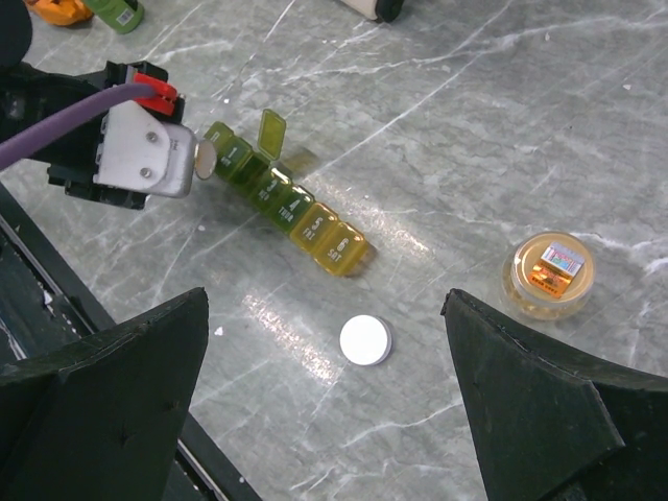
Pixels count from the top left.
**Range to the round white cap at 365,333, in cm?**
32.1 cm

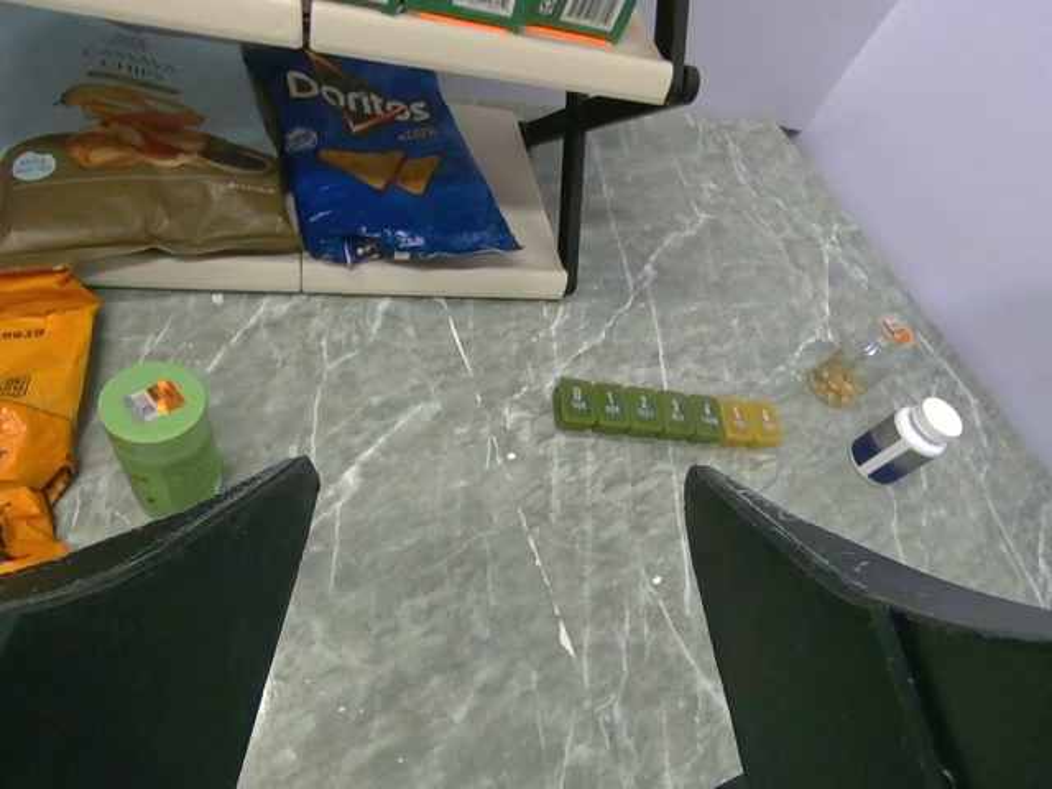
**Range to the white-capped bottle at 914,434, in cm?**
54.4 cm

